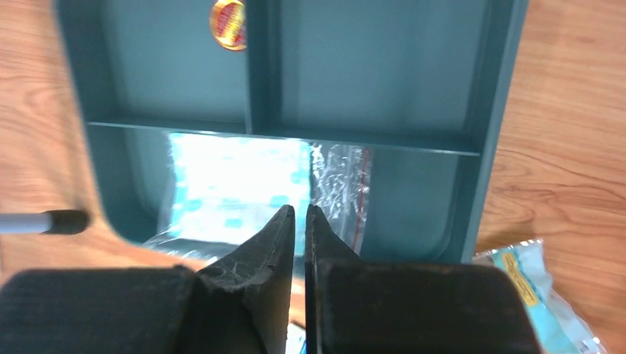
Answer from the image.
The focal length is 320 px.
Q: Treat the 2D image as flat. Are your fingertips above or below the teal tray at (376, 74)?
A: below
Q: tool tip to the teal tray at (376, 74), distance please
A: 7.7cm
